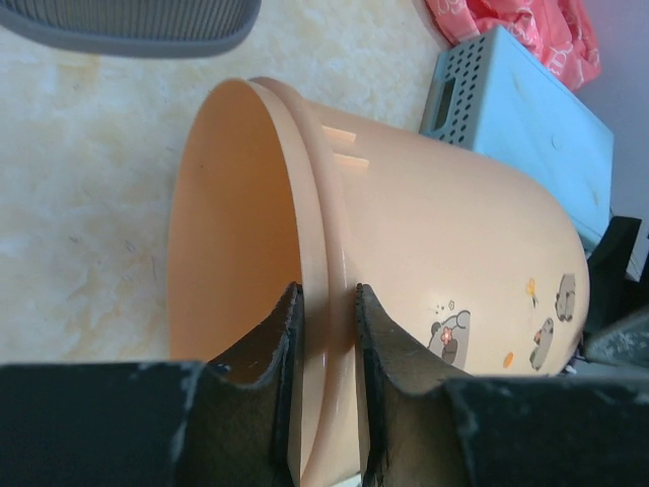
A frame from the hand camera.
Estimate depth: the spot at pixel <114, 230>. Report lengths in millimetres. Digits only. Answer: 312
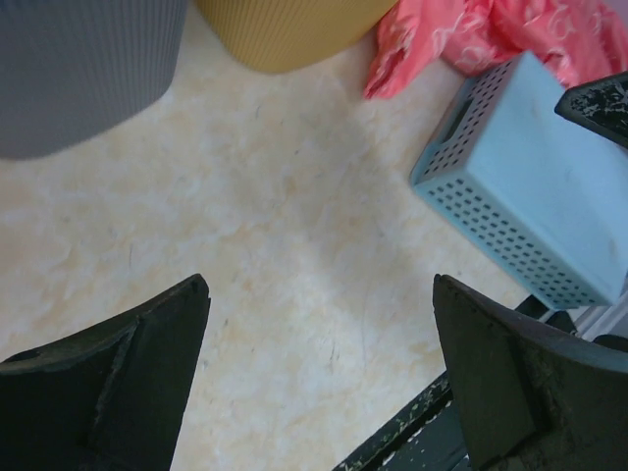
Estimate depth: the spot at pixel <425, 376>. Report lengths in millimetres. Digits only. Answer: 440
